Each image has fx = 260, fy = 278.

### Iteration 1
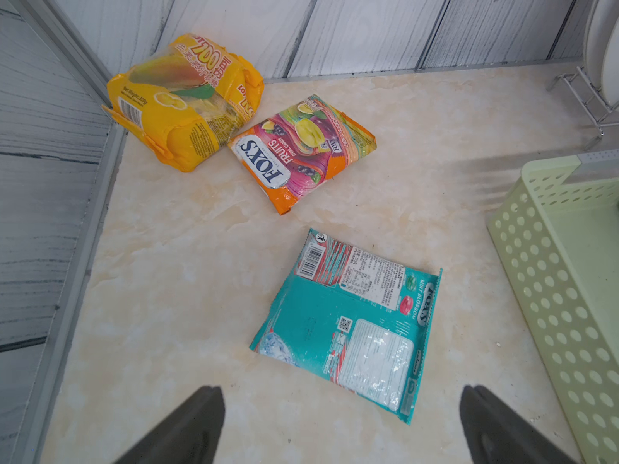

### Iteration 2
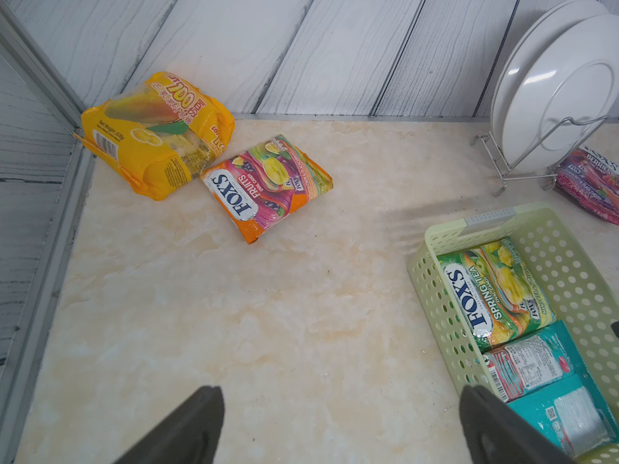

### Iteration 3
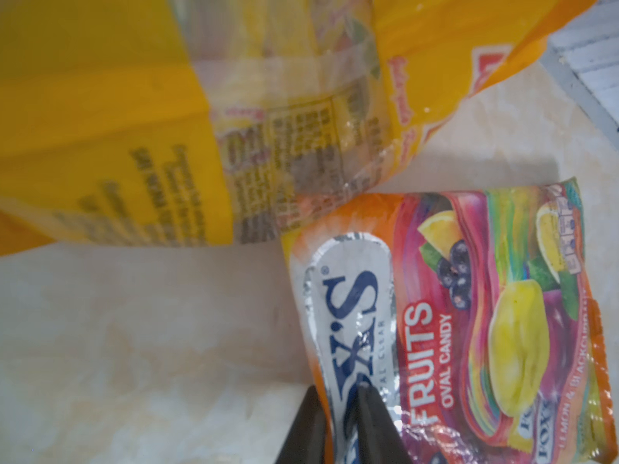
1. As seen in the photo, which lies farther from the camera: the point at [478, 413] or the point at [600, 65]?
point at [600, 65]
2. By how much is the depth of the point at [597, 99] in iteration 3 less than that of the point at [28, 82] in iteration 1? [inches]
8.4
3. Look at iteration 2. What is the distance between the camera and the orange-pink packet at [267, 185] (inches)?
15.4
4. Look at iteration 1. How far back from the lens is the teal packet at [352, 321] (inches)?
9.6
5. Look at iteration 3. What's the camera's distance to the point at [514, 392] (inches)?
3.9
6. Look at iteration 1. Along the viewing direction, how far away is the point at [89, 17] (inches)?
15.4
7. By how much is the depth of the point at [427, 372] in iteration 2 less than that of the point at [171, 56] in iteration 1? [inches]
2.6
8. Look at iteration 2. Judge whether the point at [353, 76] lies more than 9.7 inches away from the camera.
Yes
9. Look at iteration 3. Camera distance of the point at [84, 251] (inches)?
3.3
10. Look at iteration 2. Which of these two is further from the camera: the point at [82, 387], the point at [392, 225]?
point at [392, 225]
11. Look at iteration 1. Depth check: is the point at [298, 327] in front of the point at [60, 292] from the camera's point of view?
Yes
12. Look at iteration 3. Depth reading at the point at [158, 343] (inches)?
3.5
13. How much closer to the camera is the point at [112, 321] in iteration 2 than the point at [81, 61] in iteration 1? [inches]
3.6
